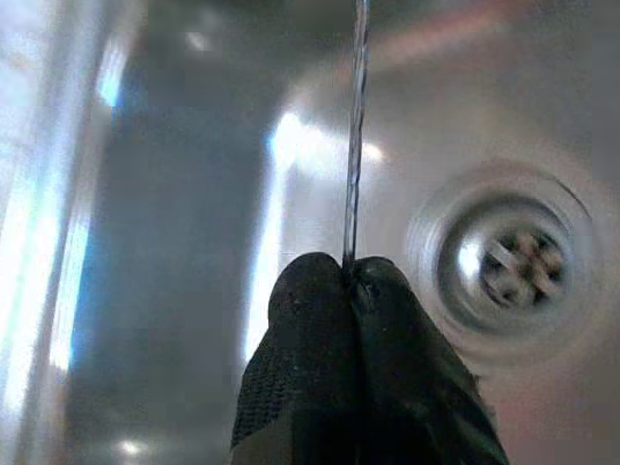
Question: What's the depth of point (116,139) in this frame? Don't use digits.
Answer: thirty centimetres

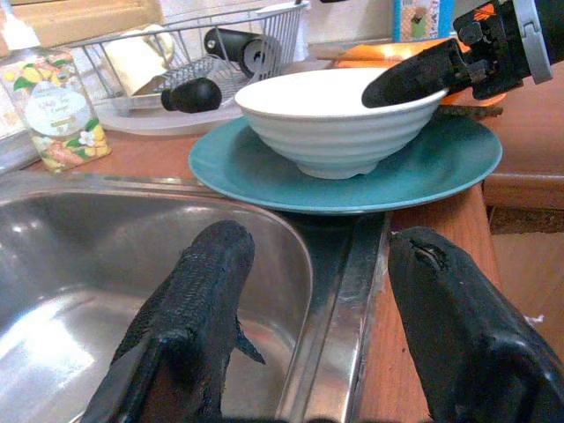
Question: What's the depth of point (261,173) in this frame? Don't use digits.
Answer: twenty-nine centimetres

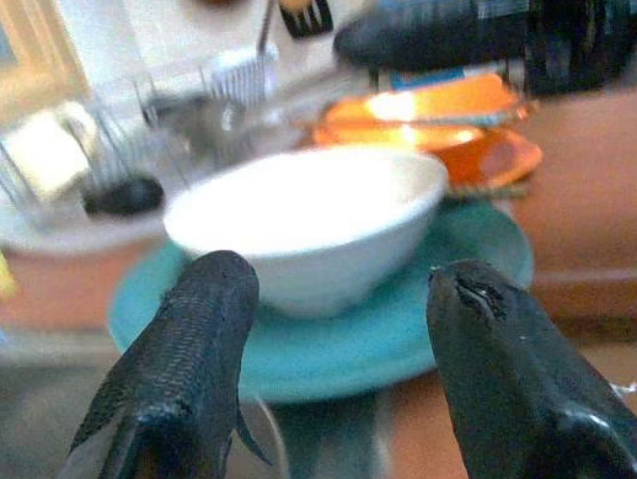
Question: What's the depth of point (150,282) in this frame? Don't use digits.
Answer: thirty centimetres

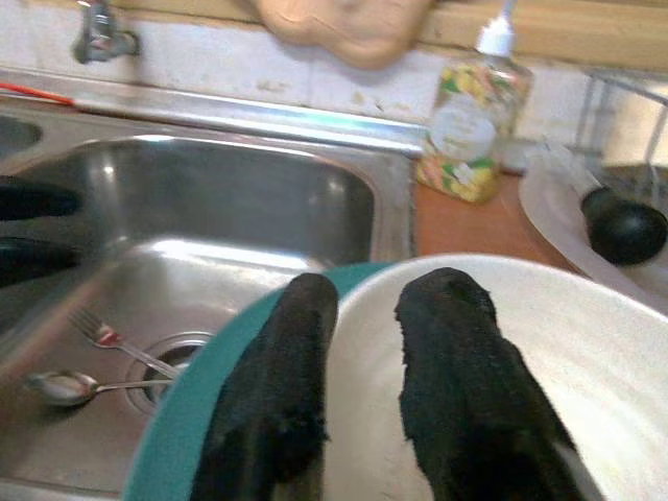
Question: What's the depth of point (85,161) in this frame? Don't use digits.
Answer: forty-four centimetres

